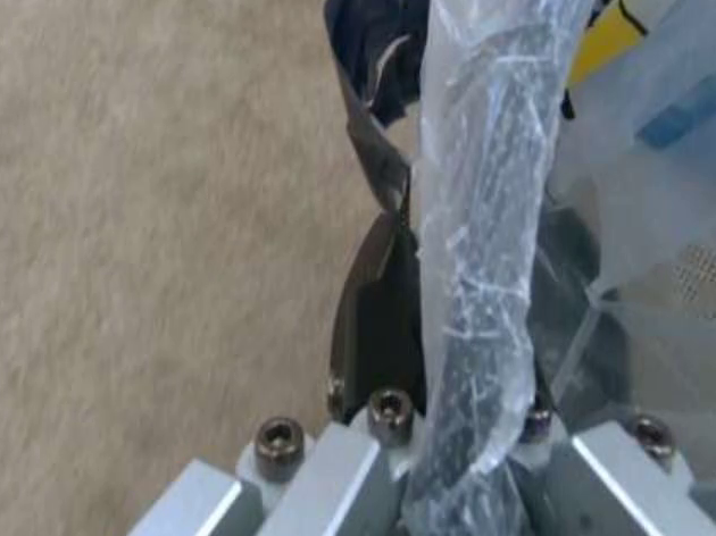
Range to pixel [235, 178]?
42.7 centimeters
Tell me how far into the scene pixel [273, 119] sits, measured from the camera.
44.2 centimeters
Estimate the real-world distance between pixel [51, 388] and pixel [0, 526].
7.0 centimeters
